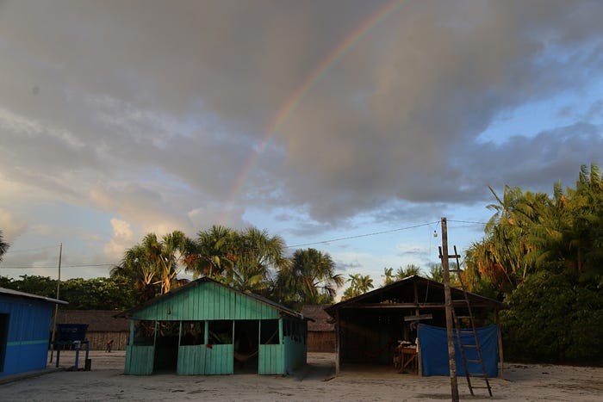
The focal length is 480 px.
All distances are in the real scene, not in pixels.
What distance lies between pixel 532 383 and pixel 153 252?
26.9 metres

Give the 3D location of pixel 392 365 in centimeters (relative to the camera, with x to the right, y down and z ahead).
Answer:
(491, 889, 2589)

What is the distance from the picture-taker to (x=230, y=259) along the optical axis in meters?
37.4

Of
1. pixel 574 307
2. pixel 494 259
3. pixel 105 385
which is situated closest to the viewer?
pixel 105 385

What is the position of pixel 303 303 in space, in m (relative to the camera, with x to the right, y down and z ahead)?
(0.22, 10.29, 48.09)

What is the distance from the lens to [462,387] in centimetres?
1617

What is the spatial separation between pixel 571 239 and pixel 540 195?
533cm

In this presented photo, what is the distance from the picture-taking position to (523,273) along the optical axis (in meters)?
31.2

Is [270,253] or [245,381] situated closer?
[245,381]

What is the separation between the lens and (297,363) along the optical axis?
2373 centimetres

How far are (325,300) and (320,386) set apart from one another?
35.2 m

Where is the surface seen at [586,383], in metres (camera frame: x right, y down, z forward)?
(10.75, 6.90, 18.09)

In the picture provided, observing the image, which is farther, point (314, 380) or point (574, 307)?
point (574, 307)

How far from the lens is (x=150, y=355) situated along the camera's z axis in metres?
19.5

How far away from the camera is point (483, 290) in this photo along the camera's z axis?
32.6 metres

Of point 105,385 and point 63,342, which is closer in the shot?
point 105,385

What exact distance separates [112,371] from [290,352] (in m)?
8.03

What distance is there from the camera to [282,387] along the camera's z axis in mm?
15922

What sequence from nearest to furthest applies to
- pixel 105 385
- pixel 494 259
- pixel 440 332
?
pixel 105 385, pixel 440 332, pixel 494 259

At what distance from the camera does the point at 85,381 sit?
17.2 m

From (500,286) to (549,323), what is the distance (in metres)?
4.85

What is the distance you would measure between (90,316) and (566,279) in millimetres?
37777

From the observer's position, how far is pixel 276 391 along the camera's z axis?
15047 millimetres
